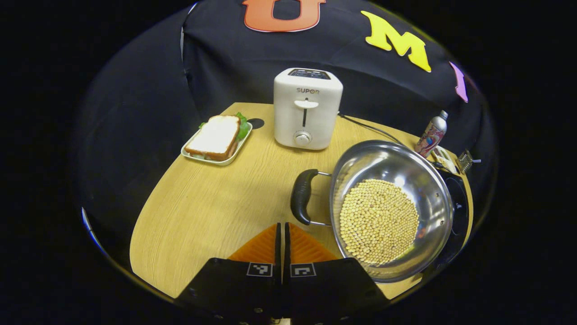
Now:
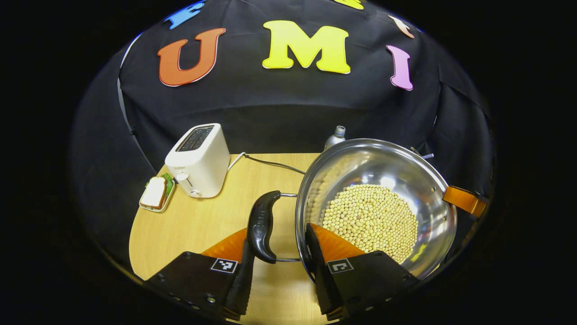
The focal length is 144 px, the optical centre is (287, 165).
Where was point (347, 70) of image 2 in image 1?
[429, 69]
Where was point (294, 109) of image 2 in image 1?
[387, 86]
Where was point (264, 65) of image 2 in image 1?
[367, 40]
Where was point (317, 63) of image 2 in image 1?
[409, 56]
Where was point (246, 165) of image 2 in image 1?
[346, 125]
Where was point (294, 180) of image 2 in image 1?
hidden
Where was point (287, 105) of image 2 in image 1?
[382, 81]
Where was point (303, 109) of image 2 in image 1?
[394, 89]
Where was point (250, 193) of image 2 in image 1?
hidden
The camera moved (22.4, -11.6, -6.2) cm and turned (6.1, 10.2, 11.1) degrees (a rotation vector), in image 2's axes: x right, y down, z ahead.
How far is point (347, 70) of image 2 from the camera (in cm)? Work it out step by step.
In image 1: (429, 69)
Lens distortion: too large to triangulate
Depth by eye ≈ 43.1 cm
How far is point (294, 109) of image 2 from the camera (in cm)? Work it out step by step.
In image 1: (387, 86)
Lens distortion: too large to triangulate
Depth by eye ≈ 54.9 cm
